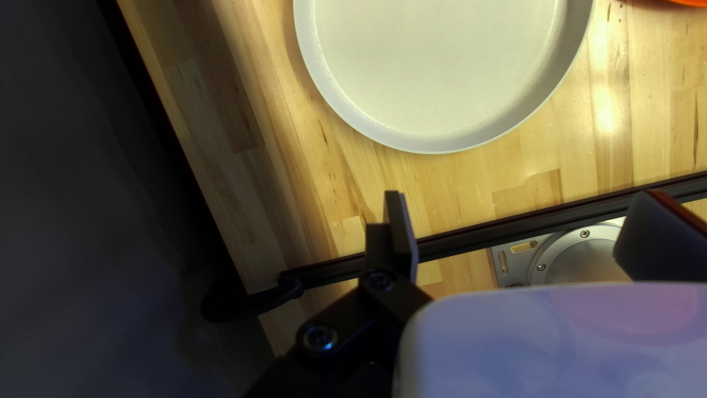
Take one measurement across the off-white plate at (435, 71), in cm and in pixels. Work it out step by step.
Physical span ≈ 22.3 cm
Edge pixels: (311, 76), (563, 76)
Span in pixels = 563 - 311 = 252 px
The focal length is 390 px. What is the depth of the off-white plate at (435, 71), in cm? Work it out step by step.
Depth = focal length * physical span / span in pixels = 390 * 22.3 / 252 = 34.5 cm
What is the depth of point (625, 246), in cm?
14.6
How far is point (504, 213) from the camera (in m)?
0.414
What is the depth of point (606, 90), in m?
0.365
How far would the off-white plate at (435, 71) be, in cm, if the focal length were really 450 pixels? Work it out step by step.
Depth = focal length * physical span / span in pixels = 450 * 22.3 / 252 = 39.8 cm
